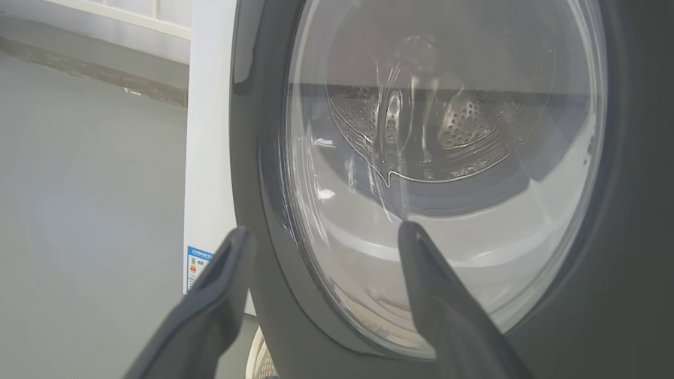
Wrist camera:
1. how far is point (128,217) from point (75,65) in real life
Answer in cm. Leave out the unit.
70.0
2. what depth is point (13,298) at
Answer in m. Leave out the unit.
0.555
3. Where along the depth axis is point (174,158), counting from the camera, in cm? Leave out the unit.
97.5
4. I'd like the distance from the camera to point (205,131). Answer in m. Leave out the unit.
0.464
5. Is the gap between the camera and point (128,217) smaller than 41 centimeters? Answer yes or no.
no
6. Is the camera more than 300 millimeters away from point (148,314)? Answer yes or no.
yes
